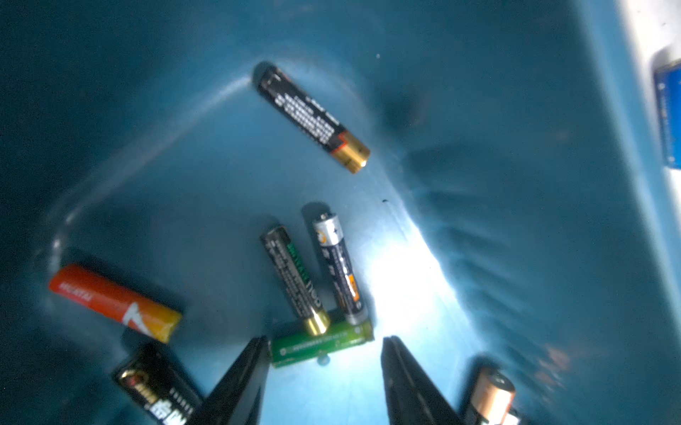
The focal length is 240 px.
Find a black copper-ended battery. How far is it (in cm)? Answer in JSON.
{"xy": [289, 99], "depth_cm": 8.2}
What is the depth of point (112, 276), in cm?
9.0
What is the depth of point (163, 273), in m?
0.092
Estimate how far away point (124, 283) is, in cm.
9.1
